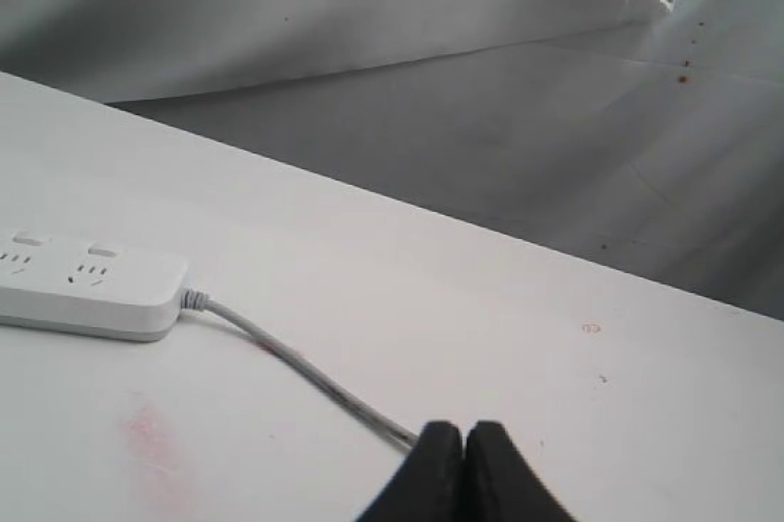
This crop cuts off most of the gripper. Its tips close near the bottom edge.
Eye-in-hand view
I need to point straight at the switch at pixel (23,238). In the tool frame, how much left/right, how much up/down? The sideways and vertical offset from the gripper's axis to the switch at pixel (23,238) is 10.4 inches to the left and 1.5 inches down.
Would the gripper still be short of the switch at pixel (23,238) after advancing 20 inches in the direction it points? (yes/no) No.
